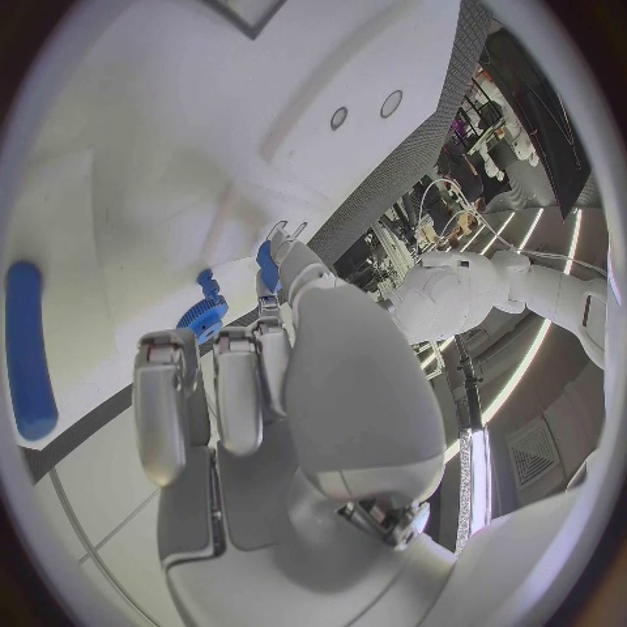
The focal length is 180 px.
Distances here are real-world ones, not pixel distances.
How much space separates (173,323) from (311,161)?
162mm

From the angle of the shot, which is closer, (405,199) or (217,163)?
(217,163)

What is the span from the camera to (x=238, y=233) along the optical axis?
11.6 cm

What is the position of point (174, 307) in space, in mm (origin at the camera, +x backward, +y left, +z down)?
(-123, 112, -4)

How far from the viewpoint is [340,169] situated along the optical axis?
0.437 ft

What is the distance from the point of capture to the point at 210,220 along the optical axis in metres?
0.088

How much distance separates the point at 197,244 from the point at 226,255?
0.033 m

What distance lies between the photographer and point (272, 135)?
68mm

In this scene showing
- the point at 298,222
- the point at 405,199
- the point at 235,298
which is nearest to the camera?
the point at 298,222

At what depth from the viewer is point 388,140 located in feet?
0.423

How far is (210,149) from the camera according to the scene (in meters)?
0.054

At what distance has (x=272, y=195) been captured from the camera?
0.354ft

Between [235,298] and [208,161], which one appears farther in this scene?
[235,298]

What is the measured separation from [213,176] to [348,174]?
0.432ft

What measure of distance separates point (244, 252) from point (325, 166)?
0.285 ft

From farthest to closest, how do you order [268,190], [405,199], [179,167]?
[405,199] → [268,190] → [179,167]

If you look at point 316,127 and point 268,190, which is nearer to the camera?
point 316,127

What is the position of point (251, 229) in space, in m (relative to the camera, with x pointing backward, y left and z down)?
(-0.123, 0.042, -0.051)

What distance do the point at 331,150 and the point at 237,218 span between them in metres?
0.076

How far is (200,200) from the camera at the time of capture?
71mm

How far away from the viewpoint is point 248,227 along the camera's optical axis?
0.119 meters

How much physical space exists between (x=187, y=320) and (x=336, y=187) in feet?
0.592

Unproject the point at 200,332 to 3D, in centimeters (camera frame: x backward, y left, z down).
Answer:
(-15.9, 10.9, 1.5)
